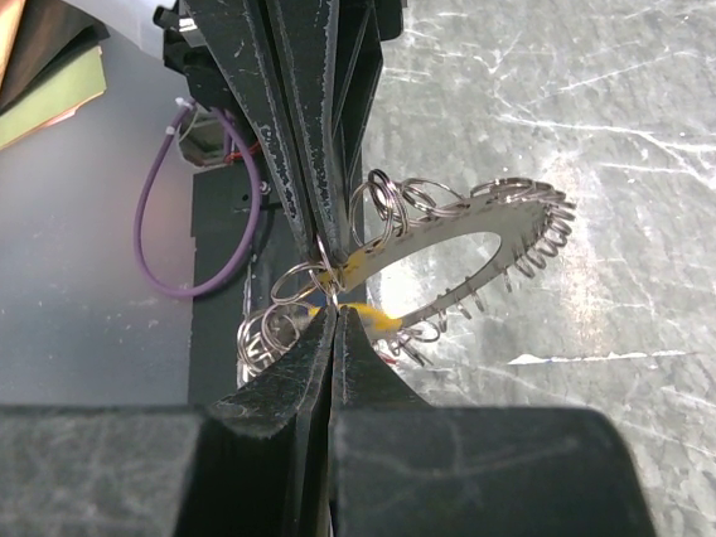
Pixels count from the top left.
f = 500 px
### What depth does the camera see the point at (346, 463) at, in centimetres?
Roughly 3.2 cm

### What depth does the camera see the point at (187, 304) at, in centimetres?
Roughly 43.9 cm

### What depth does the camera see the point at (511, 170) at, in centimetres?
Roughly 38.8 cm

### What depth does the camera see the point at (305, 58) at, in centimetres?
Roughly 12.1 cm

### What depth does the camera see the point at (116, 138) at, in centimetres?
Roughly 52.0 cm

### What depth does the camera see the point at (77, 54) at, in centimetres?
Roughly 57.2 cm

